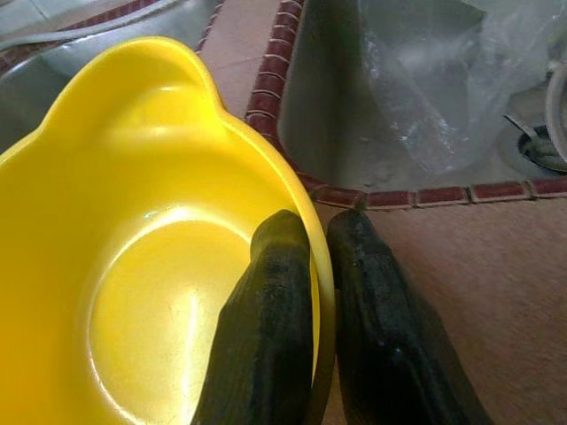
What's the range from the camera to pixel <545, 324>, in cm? 10.5 centimeters
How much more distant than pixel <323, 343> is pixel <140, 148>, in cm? 6.5 centimeters
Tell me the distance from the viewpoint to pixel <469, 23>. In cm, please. 33.1 centimeters
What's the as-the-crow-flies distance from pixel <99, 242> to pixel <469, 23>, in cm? 36.2 centimeters
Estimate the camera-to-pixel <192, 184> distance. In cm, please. 13.7 centimeters
